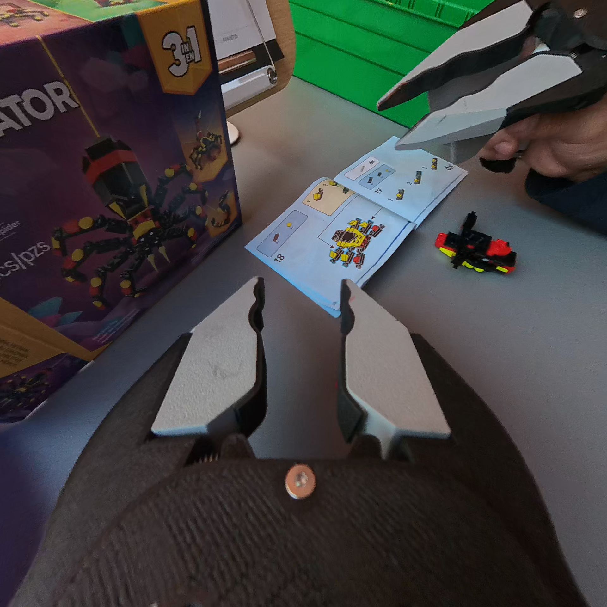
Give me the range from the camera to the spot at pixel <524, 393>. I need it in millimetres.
About 179 millimetres.
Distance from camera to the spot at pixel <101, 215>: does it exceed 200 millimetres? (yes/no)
No.
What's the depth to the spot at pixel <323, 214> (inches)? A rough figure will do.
About 9 inches.
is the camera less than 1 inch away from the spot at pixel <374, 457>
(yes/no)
No.
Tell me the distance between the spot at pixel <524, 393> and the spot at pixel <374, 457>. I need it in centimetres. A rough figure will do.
About 19 centimetres.
